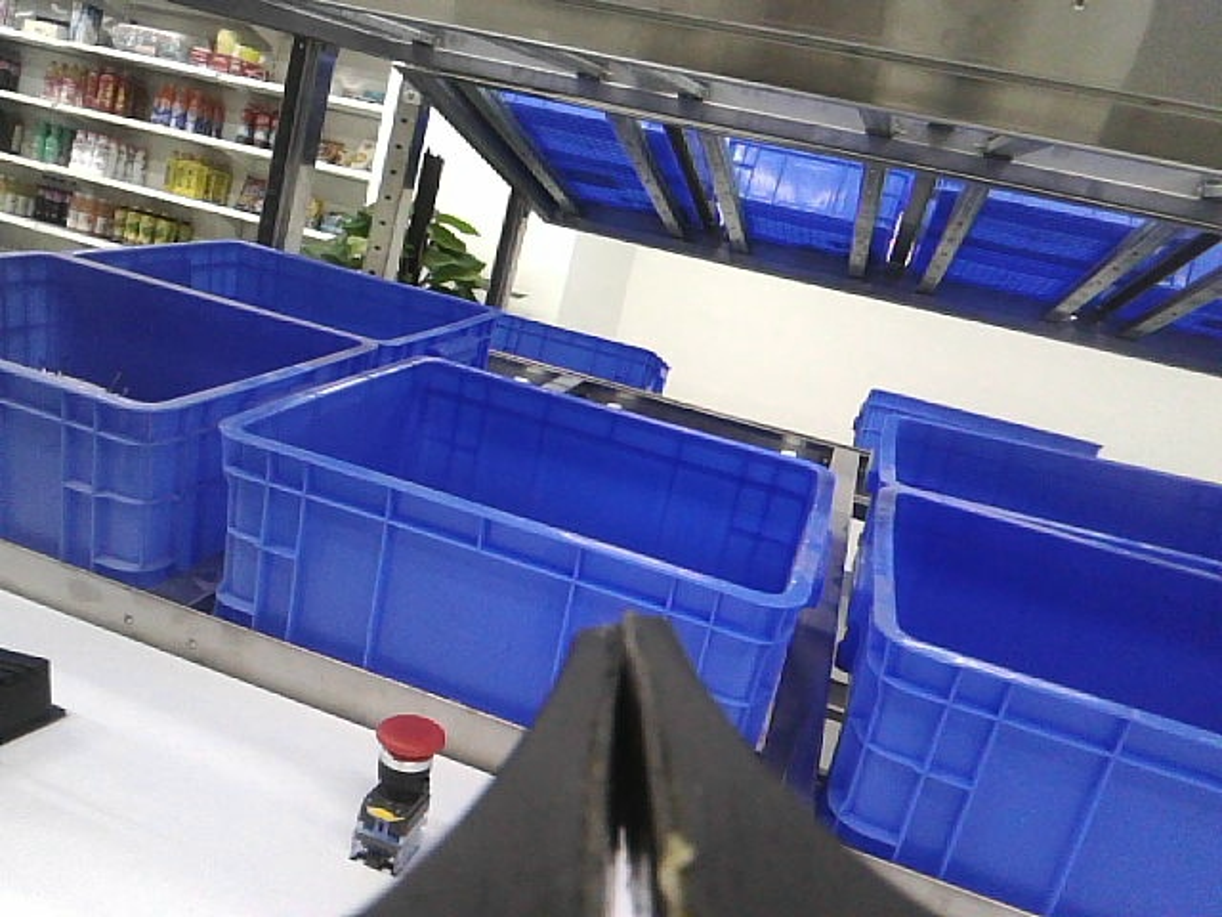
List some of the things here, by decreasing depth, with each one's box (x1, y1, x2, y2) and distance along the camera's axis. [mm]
- blue plastic bin: [498, 92, 655, 216], 1978 mm
- blue plastic bin: [80, 241, 495, 367], 1262 mm
- blue plastic bin: [871, 416, 1222, 573], 1054 mm
- blue plastic bin: [0, 254, 372, 586], 1052 mm
- blue plastic bin: [218, 359, 832, 739], 628 mm
- blue plastic bin: [825, 487, 1222, 917], 549 mm
- black plastic part: [376, 762, 430, 804], 518 mm

